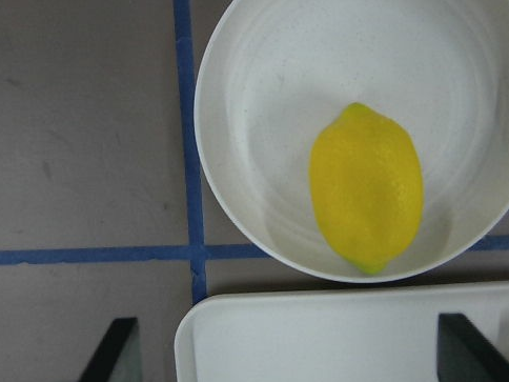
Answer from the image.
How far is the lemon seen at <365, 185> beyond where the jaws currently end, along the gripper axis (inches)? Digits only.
3.6
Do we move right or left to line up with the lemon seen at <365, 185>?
right
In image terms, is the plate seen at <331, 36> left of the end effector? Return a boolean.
false
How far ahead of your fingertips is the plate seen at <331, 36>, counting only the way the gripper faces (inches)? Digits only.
5.7
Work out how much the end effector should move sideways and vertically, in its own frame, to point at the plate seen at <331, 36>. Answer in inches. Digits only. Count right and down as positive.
(1.5, -4.4)
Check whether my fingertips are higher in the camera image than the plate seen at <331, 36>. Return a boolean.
false
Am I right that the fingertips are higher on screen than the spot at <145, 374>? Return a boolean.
true
